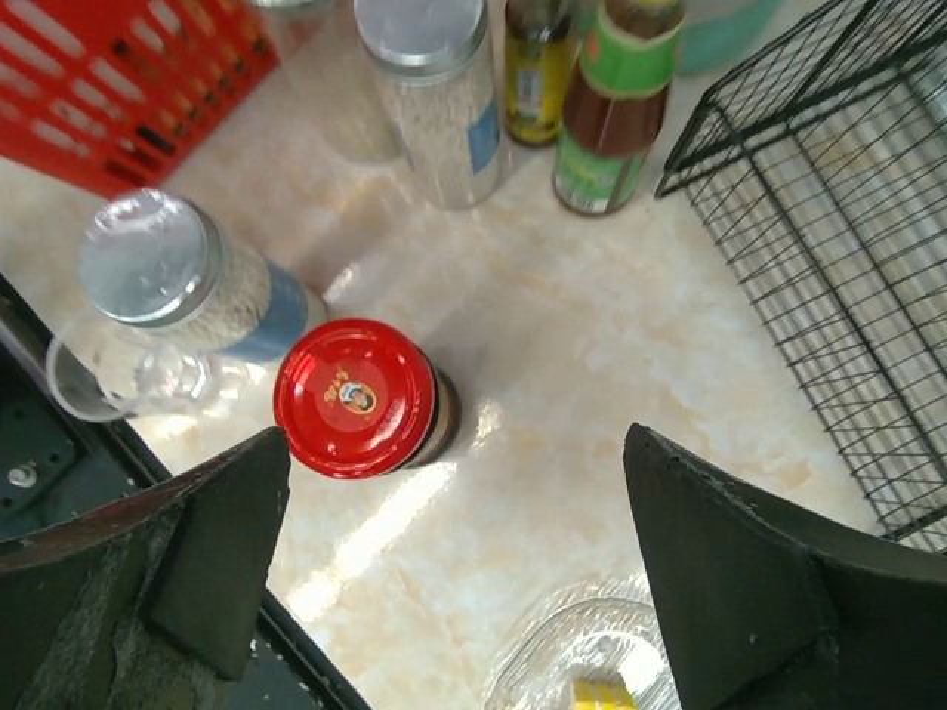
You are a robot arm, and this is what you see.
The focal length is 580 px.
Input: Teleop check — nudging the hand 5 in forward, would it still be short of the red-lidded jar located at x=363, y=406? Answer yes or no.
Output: No.
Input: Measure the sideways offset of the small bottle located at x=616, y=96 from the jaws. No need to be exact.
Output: 3 in to the right.
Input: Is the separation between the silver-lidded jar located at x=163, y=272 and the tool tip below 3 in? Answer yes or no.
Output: No.
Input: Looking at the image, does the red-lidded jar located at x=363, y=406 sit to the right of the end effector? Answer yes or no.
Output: No.
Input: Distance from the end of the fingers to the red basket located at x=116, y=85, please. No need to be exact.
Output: Approximately 12 in.
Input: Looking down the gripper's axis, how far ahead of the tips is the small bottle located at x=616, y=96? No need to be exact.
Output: Approximately 7 in.
